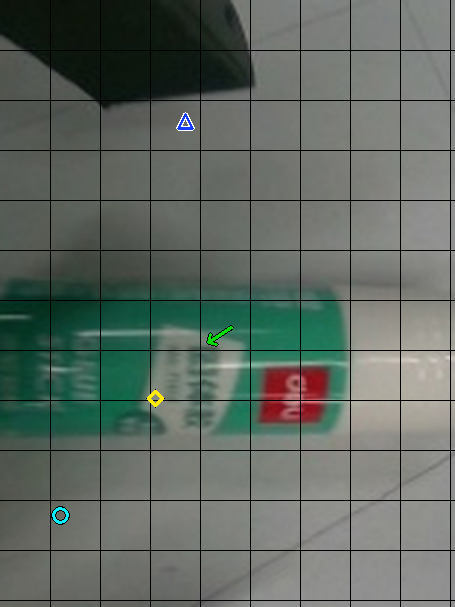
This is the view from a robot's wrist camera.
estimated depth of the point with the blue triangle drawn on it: 121 mm
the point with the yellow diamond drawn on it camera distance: 92 mm
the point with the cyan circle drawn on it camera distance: 110 mm
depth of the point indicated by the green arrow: 93 mm
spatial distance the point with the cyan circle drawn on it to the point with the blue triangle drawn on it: 75 mm
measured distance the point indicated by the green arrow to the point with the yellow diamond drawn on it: 11 mm
